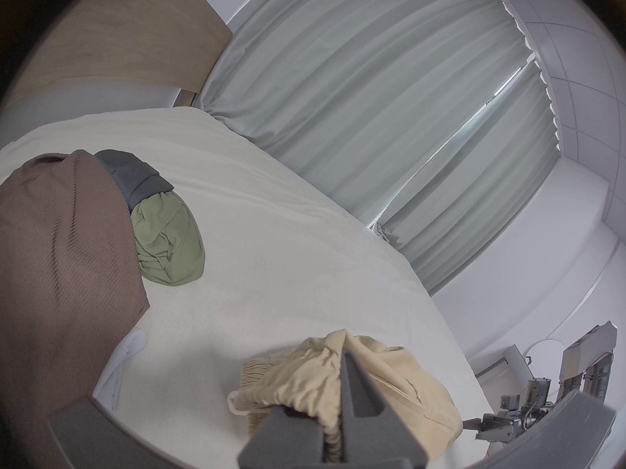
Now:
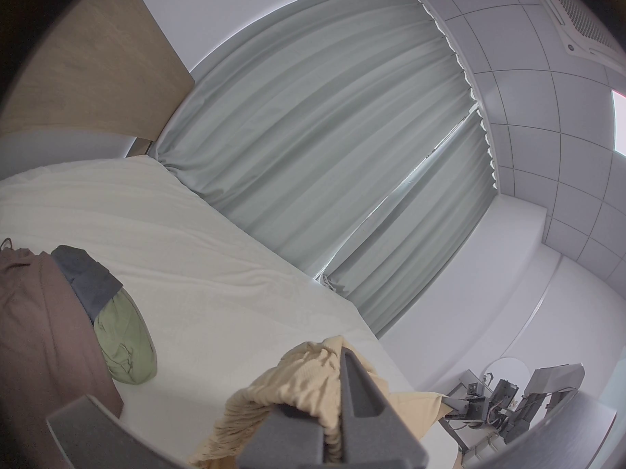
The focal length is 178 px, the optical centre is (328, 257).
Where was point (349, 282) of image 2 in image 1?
[403, 233]
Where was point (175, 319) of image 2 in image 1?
[230, 227]
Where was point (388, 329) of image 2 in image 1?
[440, 288]
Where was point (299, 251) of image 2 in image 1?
[353, 196]
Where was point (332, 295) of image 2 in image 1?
[386, 245]
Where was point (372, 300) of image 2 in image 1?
[425, 255]
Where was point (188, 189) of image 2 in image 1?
[237, 134]
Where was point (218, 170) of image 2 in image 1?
[267, 113]
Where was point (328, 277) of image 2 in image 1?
[382, 227]
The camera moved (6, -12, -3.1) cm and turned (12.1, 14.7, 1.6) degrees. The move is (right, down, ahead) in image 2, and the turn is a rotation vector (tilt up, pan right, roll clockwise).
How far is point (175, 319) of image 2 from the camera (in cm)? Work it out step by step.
In image 1: (230, 227)
Lens distortion: too large to triangulate
Depth ≈ 28.5 cm
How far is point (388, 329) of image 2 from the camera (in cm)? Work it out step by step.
In image 1: (440, 288)
Lens distortion: too large to triangulate
Depth ≈ 212.0 cm
